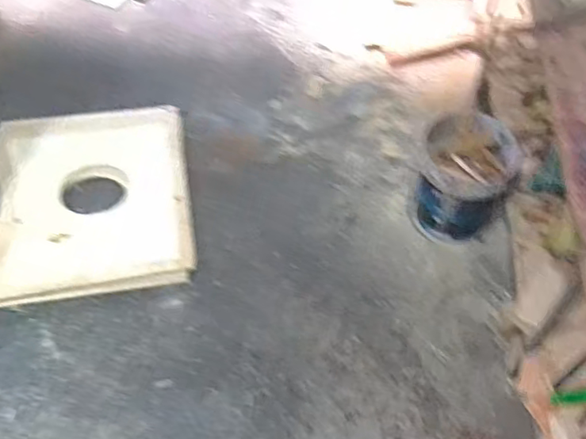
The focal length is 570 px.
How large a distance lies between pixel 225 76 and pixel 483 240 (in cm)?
103.4

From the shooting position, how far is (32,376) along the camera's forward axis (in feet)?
4.947

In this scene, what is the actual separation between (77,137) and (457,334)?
1220mm

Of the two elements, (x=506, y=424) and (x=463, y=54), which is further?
(x=463, y=54)

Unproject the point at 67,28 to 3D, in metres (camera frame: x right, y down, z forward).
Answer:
(-0.697, -0.607, 2.098)

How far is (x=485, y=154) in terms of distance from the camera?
1.552 metres

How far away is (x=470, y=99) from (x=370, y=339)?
940 millimetres

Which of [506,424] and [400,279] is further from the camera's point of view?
[400,279]

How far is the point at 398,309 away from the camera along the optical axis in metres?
1.579

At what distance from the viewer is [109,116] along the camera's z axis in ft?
6.043

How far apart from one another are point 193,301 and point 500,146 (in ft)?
3.088

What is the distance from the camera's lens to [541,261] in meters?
1.361

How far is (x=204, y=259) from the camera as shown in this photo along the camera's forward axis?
1.676 m

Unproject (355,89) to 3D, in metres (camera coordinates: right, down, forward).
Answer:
(0.226, -0.444, 1.995)

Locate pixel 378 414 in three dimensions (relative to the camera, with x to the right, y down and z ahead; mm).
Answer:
(217, 498, 1403)

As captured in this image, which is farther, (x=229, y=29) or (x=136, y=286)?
(x=229, y=29)

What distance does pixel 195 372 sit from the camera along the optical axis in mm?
1491

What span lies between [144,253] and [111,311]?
0.177 meters

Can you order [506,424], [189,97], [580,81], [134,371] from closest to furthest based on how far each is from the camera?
[580,81] → [506,424] → [134,371] → [189,97]

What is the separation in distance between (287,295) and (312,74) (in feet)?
2.723

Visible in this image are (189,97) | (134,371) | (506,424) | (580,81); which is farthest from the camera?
(189,97)

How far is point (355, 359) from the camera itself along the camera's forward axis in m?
1.489

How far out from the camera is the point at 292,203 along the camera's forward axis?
177.0 centimetres
